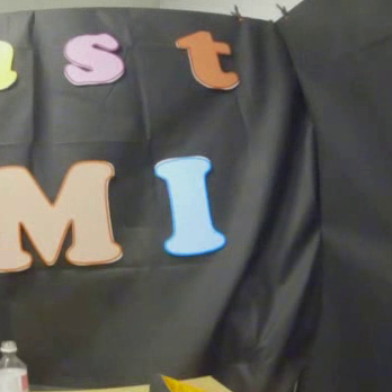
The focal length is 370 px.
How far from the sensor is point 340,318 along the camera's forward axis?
89.8 cm

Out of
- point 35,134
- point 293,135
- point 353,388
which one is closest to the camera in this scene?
point 353,388

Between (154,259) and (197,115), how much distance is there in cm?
51.1

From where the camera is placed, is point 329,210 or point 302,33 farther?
point 302,33

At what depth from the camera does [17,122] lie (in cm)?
94.8

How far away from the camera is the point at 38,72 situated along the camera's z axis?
1023 mm

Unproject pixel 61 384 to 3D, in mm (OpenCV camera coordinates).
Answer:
(-313, 559, 788)

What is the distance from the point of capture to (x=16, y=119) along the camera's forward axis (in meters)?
0.949

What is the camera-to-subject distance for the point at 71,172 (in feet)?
3.099

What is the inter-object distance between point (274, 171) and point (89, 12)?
2.979ft

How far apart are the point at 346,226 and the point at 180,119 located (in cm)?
58.6

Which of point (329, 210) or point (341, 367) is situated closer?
point (341, 367)

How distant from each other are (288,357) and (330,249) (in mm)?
351

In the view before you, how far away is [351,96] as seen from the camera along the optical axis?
0.980 m

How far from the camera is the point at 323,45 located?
106.6 cm

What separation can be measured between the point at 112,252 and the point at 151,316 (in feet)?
0.684

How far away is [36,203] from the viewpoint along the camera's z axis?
0.892m

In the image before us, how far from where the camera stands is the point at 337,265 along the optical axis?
0.962m

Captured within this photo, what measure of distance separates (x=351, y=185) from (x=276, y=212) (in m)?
0.240

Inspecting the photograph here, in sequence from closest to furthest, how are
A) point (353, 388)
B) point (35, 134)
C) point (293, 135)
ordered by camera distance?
1. point (353, 388)
2. point (35, 134)
3. point (293, 135)

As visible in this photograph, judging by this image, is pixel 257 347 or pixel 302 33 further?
pixel 302 33

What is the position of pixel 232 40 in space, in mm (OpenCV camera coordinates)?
(181, -641, 1252)

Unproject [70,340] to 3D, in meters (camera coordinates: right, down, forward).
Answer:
(-0.298, 0.420, 0.823)
